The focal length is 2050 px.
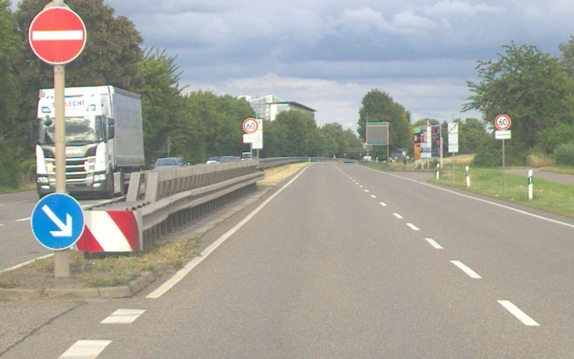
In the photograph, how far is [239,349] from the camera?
52.2ft

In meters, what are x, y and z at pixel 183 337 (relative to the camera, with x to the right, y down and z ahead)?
(-0.85, 1.29, 16.88)

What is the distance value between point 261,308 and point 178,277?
453cm

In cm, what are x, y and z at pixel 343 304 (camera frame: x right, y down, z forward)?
(56, 124, 2034)

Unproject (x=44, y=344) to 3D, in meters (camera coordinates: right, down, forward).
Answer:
(-1.89, 1.28, 16.05)

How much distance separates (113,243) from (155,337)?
8954 mm

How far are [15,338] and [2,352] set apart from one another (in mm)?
1171

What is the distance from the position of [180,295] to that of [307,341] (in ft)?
15.8

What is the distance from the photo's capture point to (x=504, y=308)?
20250 mm

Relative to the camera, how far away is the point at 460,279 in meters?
24.5

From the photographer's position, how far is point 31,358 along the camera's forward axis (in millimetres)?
15065

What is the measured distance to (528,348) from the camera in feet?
52.8

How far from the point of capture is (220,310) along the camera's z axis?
1952 cm

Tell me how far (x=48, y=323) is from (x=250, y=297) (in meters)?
3.79

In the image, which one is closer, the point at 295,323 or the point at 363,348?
the point at 363,348

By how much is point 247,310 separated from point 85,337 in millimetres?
3165

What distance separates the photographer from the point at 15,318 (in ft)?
60.8

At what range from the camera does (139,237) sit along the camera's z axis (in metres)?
25.6

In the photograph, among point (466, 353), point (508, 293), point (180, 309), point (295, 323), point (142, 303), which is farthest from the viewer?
point (508, 293)

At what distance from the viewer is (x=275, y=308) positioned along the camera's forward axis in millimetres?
19865

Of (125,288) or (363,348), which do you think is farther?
(125,288)

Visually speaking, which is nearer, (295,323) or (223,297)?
(295,323)

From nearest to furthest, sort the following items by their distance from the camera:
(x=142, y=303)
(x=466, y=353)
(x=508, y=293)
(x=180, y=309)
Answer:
(x=466, y=353)
(x=180, y=309)
(x=142, y=303)
(x=508, y=293)
